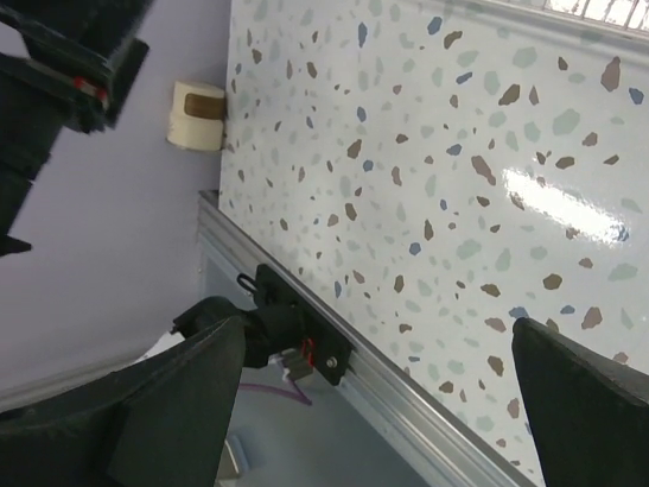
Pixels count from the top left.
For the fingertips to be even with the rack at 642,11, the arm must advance 22 cm.
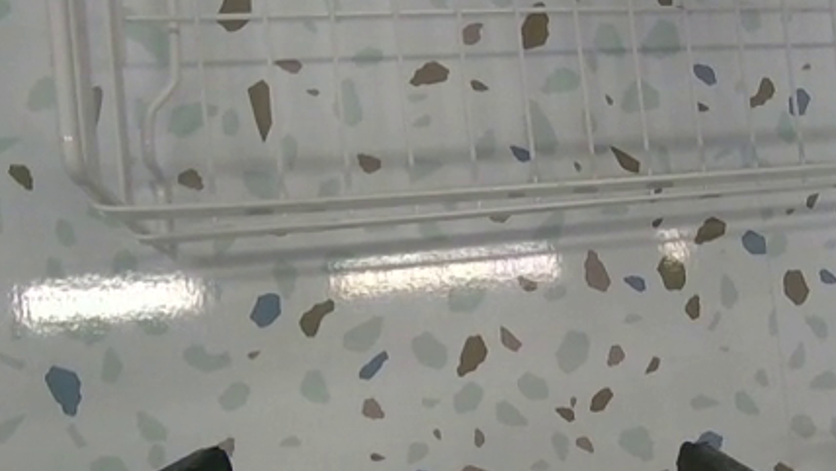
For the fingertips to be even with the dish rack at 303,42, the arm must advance 25 cm.
